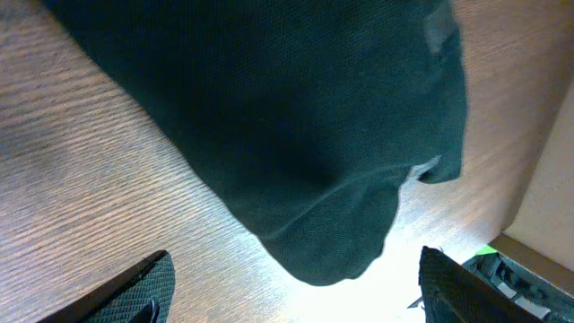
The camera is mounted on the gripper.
The camera sees the surface at (505,217) at a depth of 40.6cm.
The surface at (228,308) is at a depth of 18.8cm.
From where the picture was taken, the surface at (189,190) is about 13.9cm away.
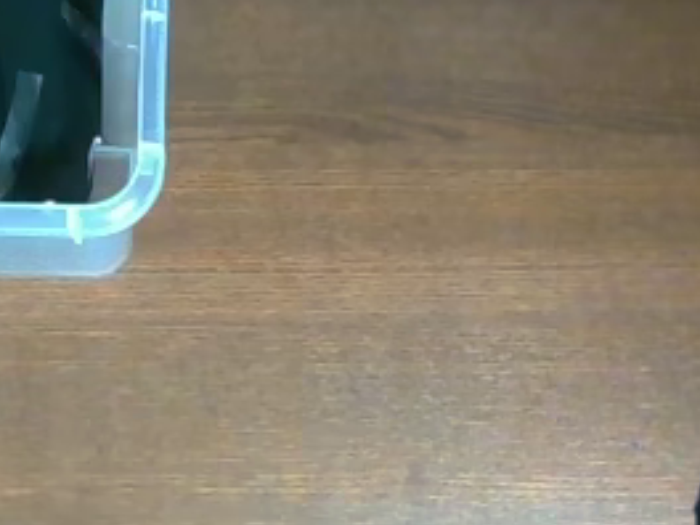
The camera sees the surface at (682,178) at a depth of 50.9cm.
The surface at (216,518) is at a depth of 40.7cm.
From where the picture was taken, the surface at (391,86) is about 49.0cm away.
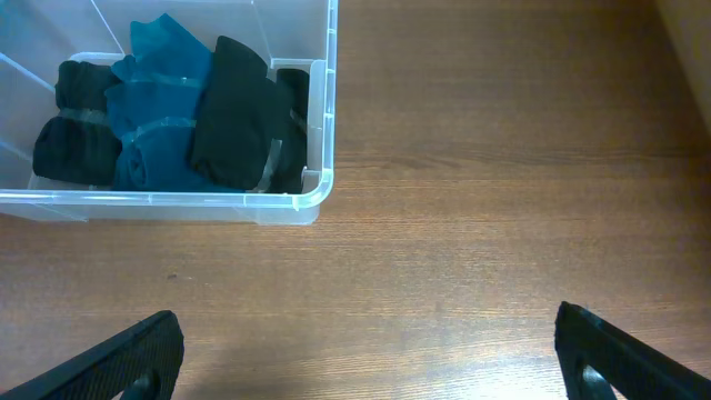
The camera sees the surface at (518,51) at a depth of 54.6cm.
The surface at (339,162) is at a depth of 46.9cm.
From where the picture was taken, the surface at (76,103) is about 42.7cm away.
